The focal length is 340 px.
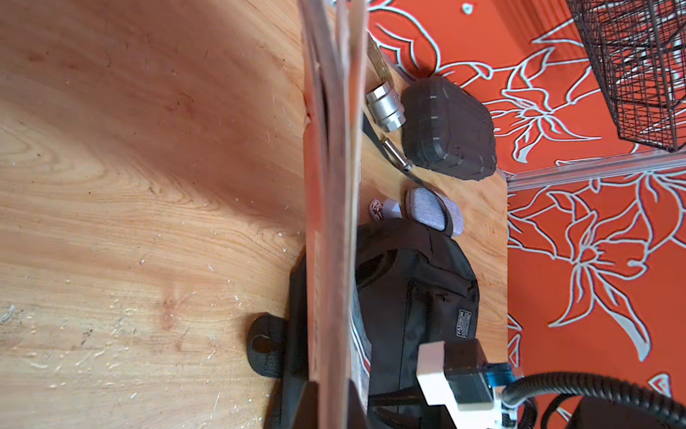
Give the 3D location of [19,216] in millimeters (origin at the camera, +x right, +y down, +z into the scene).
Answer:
(-229, 1, 225)

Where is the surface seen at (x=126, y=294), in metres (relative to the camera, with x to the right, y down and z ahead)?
(-0.179, 0.061, 0.268)

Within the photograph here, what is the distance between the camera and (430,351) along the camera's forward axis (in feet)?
0.858

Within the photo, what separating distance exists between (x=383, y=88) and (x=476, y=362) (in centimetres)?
37.1

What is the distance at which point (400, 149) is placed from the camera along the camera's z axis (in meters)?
0.576

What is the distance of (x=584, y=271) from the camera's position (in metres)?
0.825

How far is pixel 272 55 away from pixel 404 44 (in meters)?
0.279

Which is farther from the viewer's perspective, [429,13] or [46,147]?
[429,13]

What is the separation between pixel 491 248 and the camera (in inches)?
32.00

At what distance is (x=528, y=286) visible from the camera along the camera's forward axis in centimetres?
90.0

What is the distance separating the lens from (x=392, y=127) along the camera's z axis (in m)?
0.515

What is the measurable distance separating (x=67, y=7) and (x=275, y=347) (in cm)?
33.6

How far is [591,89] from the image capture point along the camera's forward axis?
0.634 m

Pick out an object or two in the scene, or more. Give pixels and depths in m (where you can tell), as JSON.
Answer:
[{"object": "bag", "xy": [416, 292], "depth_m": 0.523}, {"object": "book", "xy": [333, 178]}]

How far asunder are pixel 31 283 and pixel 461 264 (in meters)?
0.577

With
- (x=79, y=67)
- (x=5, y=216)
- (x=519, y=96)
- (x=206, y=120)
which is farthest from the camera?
(x=519, y=96)

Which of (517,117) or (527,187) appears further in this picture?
(527,187)

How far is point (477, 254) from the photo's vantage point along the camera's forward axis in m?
0.754
